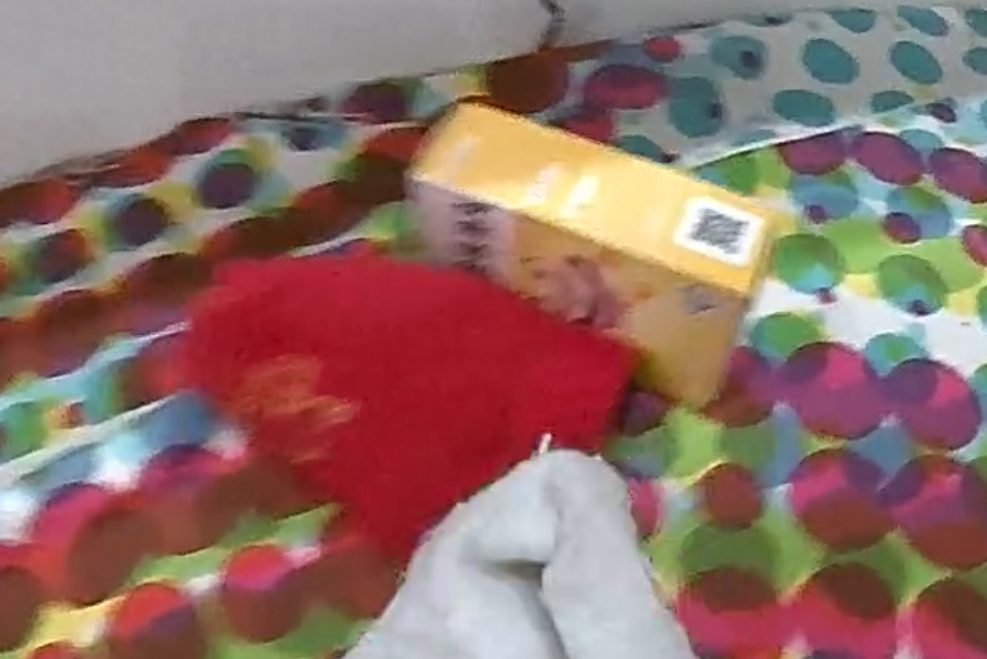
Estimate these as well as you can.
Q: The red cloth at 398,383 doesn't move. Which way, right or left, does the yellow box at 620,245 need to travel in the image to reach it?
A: Left
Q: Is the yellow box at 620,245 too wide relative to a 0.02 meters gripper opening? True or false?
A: True
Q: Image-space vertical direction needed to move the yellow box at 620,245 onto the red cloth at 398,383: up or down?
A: Down
